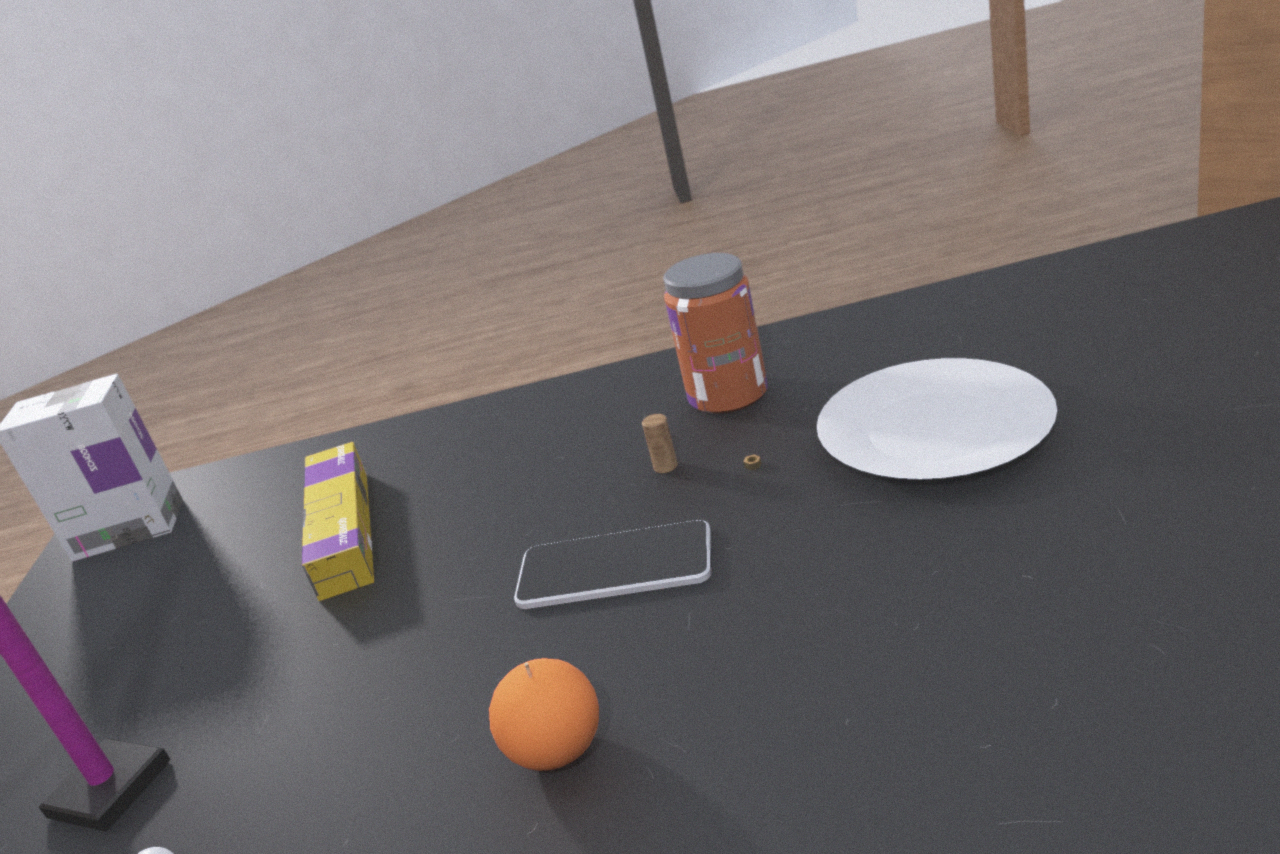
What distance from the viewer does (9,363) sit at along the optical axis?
352.3 centimetres

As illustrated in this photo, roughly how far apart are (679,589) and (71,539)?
62.5 cm

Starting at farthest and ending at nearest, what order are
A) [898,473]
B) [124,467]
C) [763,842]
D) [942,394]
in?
[124,467] → [942,394] → [898,473] → [763,842]

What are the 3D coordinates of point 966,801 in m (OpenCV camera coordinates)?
(0.177, 0.203, 0.575)

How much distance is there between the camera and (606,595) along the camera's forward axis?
0.798 metres

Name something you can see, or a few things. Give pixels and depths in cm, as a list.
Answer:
- plate (936, 418): 90.5 cm
- box (336, 523): 90.8 cm

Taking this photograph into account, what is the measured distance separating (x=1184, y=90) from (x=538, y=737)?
3.724 meters

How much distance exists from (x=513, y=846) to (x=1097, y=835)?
318mm

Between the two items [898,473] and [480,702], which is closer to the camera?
[480,702]

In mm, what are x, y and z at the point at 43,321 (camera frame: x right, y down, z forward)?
(-1996, -353, 3557)

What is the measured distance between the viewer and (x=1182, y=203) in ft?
9.133

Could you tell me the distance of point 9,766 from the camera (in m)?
0.785

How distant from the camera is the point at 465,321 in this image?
3204mm

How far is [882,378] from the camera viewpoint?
3.167ft

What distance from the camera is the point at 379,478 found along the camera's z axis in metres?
1.044

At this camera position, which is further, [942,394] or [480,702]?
[942,394]

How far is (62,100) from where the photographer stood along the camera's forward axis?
3.437 meters

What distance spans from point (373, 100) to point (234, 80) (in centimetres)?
53.4
